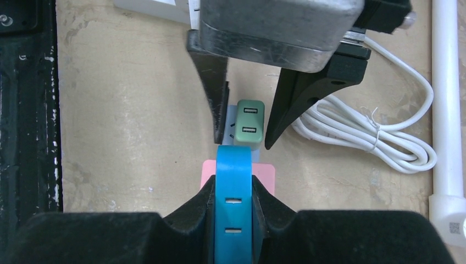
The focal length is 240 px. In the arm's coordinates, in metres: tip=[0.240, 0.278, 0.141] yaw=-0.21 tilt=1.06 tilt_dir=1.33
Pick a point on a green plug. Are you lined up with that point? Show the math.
Green plug: pixel (251, 108)
Spot straight below the gripper: (234, 177)
Error right in the picture ≈ 0.018 m
Error up in the picture ≈ 0.066 m
Picture right, in the arm's axes = (cos(yaw), sin(yaw)) = (cos(-0.21), sin(-0.21)) = (0.978, -0.208)
Picture up, in the arm's axes = (-sin(yaw), cos(yaw)) = (0.208, 0.978)
Move = error right × picture right + error up × picture up = 0.018 × (0.978, -0.208) + 0.066 × (0.208, 0.978) = (0.031, 0.061) m
Goal = tip + move = (0.240, 0.278) + (0.031, 0.061) = (0.271, 0.339) m
Length of the move = √(0.031² + 0.061²) = 0.068 m
Lined up (within 0.02 m)? 0.068 ≥ 0.02, so no
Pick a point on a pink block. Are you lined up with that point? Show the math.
Pink block: pixel (262, 170)
Spot straight below the gripper: (234, 177)
Error right in the picture ≈ 0.025 m
Error up in the picture ≈ 0.009 m
Picture right, in the arm's axes = (cos(yaw), sin(yaw)) = (cos(-0.21), sin(-0.21)) = (0.978, -0.208)
Picture up, in the arm's axes = (-sin(yaw), cos(yaw)) = (0.208, 0.978)
Move = error right × picture right + error up × picture up = 0.025 × (0.978, -0.208) + 0.009 × (0.208, 0.978) = (0.026, 0.004) m
Goal = tip + move = (0.240, 0.278) + (0.026, 0.004) = (0.266, 0.282) m
Length of the move = √(0.026² + 0.004²) = 0.026 m
Lined up (within 0.02 m)? 0.026 ≥ 0.02, so no
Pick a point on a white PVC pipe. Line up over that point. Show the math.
White PVC pipe: pixel (447, 201)
Spot straight below the gripper: (234, 177)
Error right in the picture ≈ 0.231 m
Error up in the picture ≈ -0.017 m
Picture right, in the arm's axes = (cos(yaw), sin(yaw)) = (cos(-0.21), sin(-0.21)) = (0.978, -0.208)
Picture up, in the arm's axes = (-sin(yaw), cos(yaw)) = (0.208, 0.978)
Move = error right × picture right + error up × picture up = 0.231 × (0.978, -0.208) + (-0.017) × (0.208, 0.978) = (0.222, -0.065) m
Goal = tip + move = (0.240, 0.278) + (0.222, -0.065) = (0.462, 0.213) m
Length of the move = √(0.222² + (-0.065)²) = 0.231 m
Lined up before the move (within 0.02 m)? 0.231 ≥ 0.02, so no
